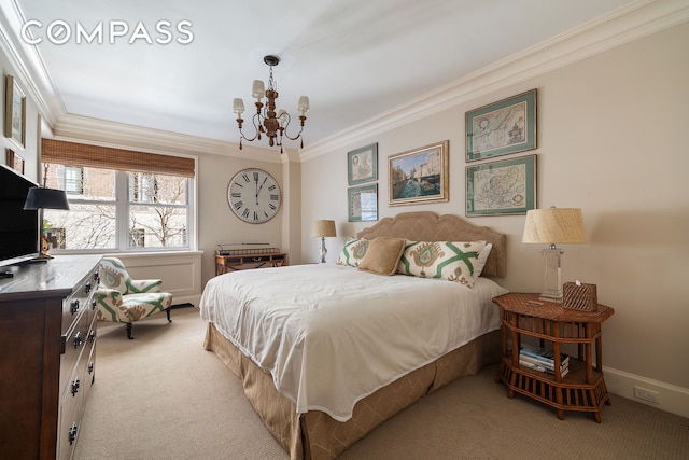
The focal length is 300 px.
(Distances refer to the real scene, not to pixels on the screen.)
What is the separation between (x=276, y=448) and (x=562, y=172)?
2.74 meters

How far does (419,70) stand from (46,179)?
459 cm

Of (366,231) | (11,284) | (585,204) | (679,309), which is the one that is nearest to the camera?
(11,284)

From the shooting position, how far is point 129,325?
3.15 m

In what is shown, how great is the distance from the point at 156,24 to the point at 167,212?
9.92 feet

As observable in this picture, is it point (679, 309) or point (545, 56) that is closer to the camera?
point (679, 309)

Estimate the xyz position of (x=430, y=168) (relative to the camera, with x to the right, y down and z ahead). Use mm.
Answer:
(945, -678, 3266)

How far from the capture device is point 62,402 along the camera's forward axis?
46.8 inches

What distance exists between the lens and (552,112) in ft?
7.84

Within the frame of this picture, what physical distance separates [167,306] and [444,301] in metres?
3.05

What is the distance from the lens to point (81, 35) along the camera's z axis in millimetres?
2156

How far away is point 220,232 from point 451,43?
4.03 meters

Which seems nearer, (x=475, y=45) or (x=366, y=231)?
(x=475, y=45)

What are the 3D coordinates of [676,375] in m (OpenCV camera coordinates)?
(2.08, 0.91, 1.85)

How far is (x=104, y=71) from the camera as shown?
2.64 m

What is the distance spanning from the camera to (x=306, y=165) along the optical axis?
5207mm

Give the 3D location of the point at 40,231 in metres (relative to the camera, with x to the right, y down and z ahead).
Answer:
(-2.30, 0.01, 2.24)

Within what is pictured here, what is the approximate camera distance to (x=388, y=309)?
1.76 meters

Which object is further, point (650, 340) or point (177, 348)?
point (177, 348)

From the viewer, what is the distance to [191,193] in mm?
4617

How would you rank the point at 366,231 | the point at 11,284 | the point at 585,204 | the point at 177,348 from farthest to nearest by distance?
the point at 366,231
the point at 177,348
the point at 585,204
the point at 11,284

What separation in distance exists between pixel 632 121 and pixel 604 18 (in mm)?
728

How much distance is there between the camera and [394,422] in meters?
1.78
